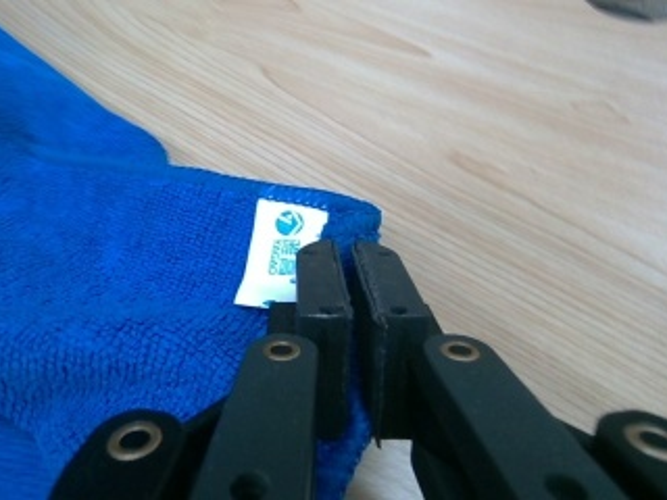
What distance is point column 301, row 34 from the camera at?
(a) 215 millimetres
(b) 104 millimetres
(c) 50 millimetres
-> a
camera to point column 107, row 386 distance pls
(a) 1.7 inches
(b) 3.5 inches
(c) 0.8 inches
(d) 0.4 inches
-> b
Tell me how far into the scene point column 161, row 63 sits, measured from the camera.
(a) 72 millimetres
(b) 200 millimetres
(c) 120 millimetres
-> b
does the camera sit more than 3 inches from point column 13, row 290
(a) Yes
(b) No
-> a
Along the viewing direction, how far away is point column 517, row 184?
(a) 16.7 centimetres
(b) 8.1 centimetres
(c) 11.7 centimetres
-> a
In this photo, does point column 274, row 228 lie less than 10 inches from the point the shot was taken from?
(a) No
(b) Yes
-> b
